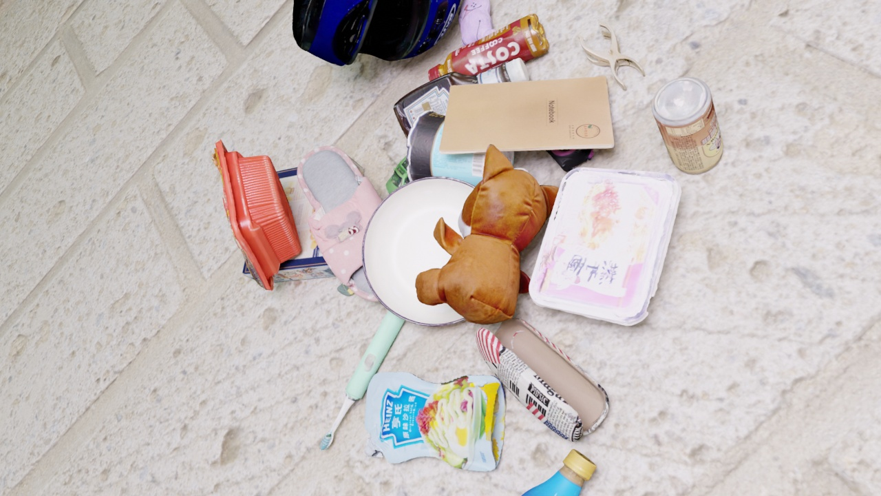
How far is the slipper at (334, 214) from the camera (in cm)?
89.1
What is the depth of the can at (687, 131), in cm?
68.6
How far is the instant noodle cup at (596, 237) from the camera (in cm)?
71.3
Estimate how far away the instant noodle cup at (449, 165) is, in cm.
84.6
